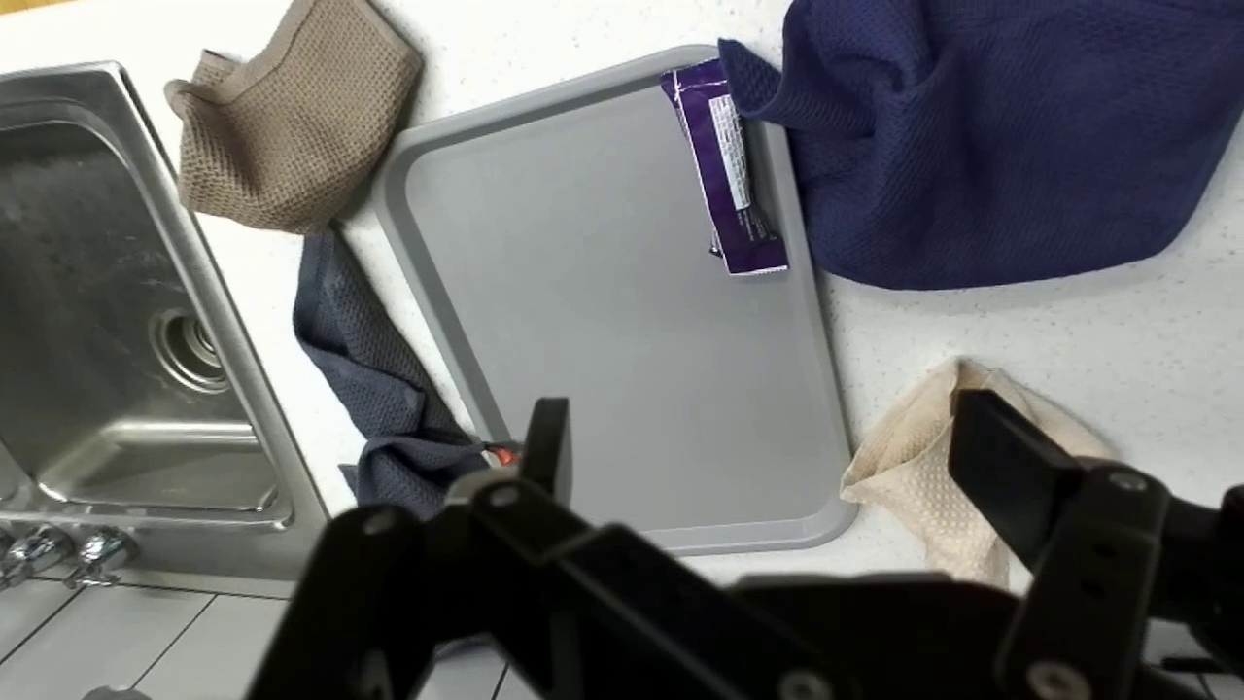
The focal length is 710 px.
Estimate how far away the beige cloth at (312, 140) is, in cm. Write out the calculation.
Actual span ≈ 12.7 cm
Edges: (237, 63), (357, 186)
Span in the image = √((357 - 237)² + (186 - 63)²) = 172 px
Distance = focal length × actual span / span in the image = 710 × 12.7 / 172 = 52.4 cm
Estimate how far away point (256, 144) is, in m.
0.487
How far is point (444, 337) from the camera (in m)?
0.579
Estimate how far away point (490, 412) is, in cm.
61.7
